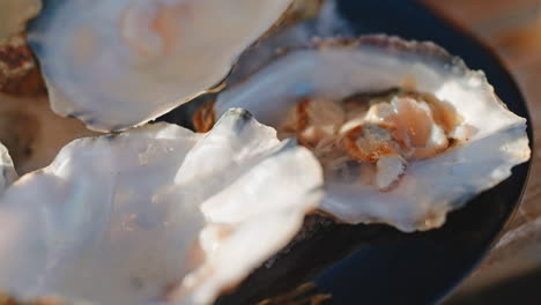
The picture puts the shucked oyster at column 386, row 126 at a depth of 11.7 in.
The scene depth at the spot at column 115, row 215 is 10.7 in.
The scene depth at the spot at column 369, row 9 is 12.9 in.
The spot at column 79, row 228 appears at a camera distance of 10.4 in.
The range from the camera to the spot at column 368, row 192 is 11.3 in.
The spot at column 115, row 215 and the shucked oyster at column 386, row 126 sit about 3.1 in from each other.
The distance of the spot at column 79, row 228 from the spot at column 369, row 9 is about 4.6 in.
